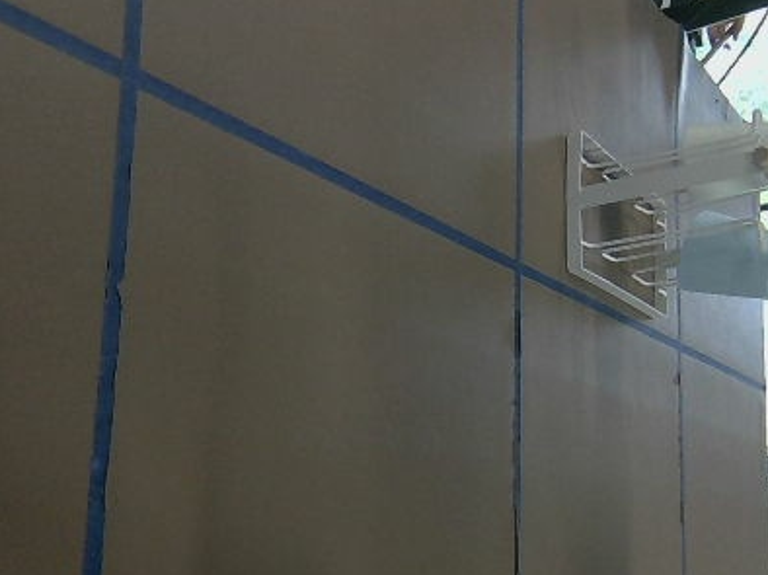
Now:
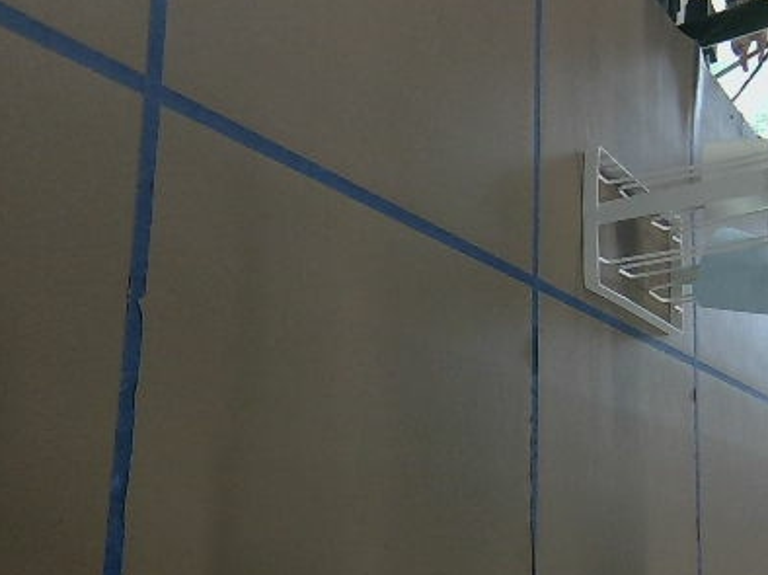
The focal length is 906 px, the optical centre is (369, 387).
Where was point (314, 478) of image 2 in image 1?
[296, 461]
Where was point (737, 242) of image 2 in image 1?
[718, 226]
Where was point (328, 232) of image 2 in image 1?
[308, 217]
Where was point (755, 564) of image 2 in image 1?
[739, 546]
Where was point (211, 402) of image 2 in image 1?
[191, 386]
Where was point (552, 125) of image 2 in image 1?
[535, 109]
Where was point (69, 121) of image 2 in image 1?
[45, 106]
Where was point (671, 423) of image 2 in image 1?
[655, 407]
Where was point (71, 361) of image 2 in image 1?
[49, 345]
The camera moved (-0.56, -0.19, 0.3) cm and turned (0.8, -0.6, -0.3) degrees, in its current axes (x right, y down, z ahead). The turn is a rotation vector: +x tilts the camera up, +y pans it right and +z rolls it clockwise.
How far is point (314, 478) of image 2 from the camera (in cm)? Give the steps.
Same point in image 1: (296, 461)
Lens distortion: small
Corrected for the turn = (296, 461) rotated by (-0.8, 0.6, 0.3) degrees = (305, 473)
Disparity in x = 305 − 314 = -9 px, too small to triangulate
Depth ≈ 50.2 cm
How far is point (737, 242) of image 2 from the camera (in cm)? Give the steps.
Same point in image 1: (718, 226)
Lens distortion: small
Corrected for the turn = (718, 226) rotated by (-0.8, 0.6, 0.3) degrees = (729, 240)
Disparity in x = 729 − 737 = -8 px, too small to triangulate
Depth ≈ 78.8 cm
